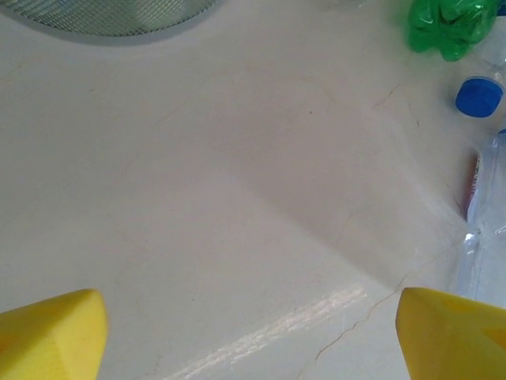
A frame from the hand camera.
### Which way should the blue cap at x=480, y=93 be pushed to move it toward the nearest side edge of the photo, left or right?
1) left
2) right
2

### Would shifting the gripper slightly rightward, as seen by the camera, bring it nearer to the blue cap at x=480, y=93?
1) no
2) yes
2

